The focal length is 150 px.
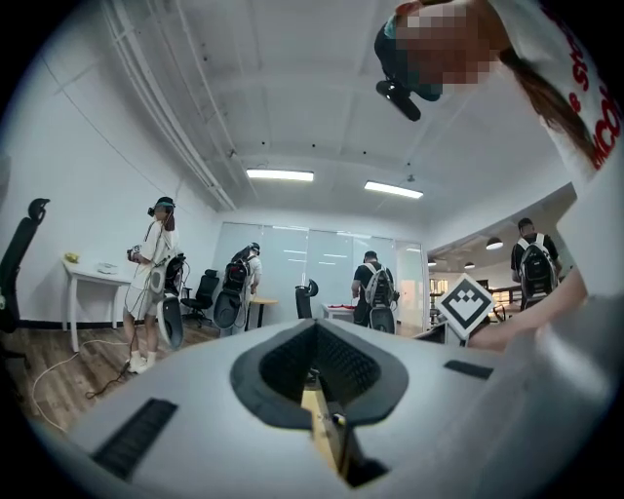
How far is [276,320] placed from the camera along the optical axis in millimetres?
2732

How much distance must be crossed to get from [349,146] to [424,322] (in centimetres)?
427.5

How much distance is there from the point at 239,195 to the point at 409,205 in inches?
181.34

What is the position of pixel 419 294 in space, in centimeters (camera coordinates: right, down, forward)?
(264.5, 113.0, 312.8)

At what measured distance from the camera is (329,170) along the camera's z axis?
9.810 ft

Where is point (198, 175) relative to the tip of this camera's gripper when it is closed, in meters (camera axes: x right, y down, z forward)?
(-2.028, -1.351, 1.925)

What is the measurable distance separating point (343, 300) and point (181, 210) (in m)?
3.61

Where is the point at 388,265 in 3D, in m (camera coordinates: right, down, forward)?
(1.743, 0.372, 3.202)

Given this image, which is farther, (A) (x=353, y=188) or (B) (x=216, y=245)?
(A) (x=353, y=188)

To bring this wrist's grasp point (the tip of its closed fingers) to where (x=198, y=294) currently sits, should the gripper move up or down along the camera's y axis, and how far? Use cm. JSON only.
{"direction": "down", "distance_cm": 86.6}

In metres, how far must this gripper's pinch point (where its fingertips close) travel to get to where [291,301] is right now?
2.97

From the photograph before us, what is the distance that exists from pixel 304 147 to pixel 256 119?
41.51 inches

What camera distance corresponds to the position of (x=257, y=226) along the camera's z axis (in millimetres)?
3214

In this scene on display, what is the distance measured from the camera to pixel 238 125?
2.07 metres

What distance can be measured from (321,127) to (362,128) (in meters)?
0.73

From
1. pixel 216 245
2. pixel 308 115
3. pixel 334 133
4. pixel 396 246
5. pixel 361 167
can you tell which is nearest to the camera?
pixel 308 115

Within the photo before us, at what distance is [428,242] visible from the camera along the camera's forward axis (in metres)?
3.37

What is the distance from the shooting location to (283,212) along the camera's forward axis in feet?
11.00

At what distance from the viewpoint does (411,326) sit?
9.700 ft

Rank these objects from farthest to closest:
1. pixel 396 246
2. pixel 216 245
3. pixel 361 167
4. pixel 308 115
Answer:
pixel 396 246
pixel 216 245
pixel 361 167
pixel 308 115

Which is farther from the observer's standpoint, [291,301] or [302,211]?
[302,211]

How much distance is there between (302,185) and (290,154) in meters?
1.04

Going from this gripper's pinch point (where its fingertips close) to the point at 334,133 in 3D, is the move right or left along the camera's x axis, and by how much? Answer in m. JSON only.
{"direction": "right", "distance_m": 0.381}

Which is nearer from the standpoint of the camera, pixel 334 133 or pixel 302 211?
pixel 334 133

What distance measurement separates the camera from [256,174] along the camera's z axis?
2.26 metres

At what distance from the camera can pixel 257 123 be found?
2082 millimetres

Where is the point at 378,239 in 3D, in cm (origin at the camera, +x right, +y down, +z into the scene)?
(156.3, -25.0, 335.8)
